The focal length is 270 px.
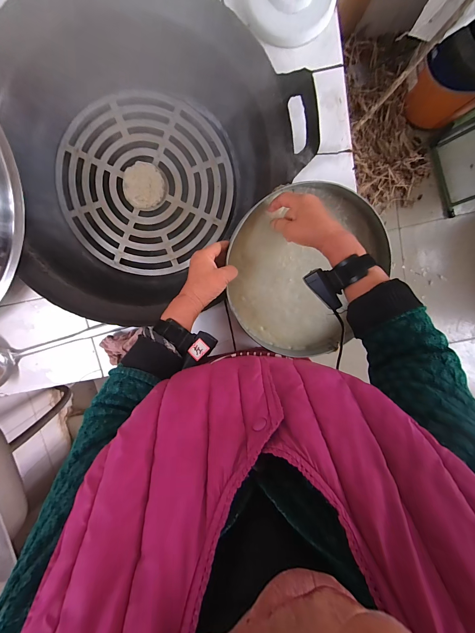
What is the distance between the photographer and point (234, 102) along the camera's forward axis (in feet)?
1.800

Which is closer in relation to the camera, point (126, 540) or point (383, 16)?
point (126, 540)

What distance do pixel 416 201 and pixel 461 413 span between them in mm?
1305

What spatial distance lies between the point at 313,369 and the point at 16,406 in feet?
4.466

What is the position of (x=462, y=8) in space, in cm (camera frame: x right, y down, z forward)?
(65.2, -89.3, 78.4)

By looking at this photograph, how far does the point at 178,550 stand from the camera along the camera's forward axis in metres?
0.160

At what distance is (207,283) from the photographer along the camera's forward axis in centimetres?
43.0

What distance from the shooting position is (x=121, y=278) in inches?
24.71

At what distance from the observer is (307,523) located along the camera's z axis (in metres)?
0.177

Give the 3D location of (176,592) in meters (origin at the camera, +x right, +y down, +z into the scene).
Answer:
(-0.034, 0.153, 0.150)

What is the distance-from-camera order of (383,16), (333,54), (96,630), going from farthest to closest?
(383,16) → (333,54) → (96,630)

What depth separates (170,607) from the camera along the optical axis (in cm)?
14.5

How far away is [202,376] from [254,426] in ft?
0.263

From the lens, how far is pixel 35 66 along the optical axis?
506 mm

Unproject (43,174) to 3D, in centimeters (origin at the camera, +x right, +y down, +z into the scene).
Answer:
(-42.1, -30.9, 58.6)

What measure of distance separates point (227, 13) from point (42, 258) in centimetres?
56.7

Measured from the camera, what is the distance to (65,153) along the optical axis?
0.598m

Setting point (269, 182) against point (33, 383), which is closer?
point (269, 182)

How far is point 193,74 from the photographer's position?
55.7cm

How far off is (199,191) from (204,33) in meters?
0.264

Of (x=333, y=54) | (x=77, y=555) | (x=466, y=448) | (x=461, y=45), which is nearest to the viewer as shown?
(x=77, y=555)

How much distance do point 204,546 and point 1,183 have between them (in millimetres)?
632

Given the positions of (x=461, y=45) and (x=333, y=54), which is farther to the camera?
(x=461, y=45)
